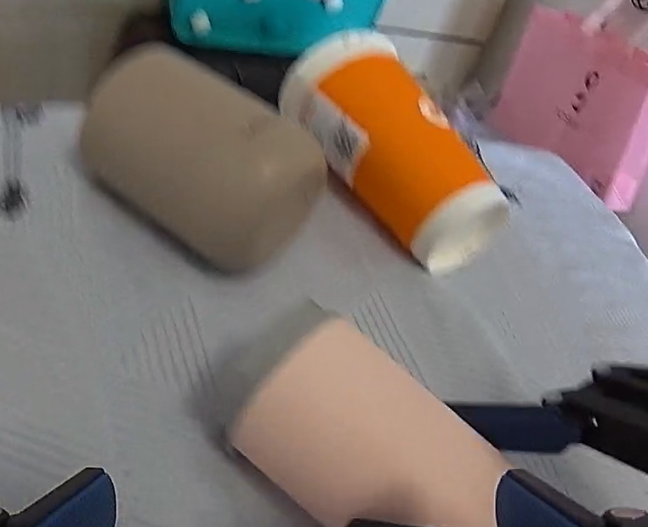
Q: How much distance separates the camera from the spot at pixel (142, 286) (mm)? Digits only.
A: 282
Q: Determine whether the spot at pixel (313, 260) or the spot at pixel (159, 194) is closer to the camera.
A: spot at pixel (159, 194)
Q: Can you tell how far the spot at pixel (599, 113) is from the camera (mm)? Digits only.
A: 954
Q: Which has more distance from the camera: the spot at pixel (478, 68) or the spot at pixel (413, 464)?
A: spot at pixel (478, 68)
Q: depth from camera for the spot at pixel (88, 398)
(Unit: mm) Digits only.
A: 233
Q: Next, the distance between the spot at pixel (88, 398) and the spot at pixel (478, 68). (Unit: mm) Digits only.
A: 1258
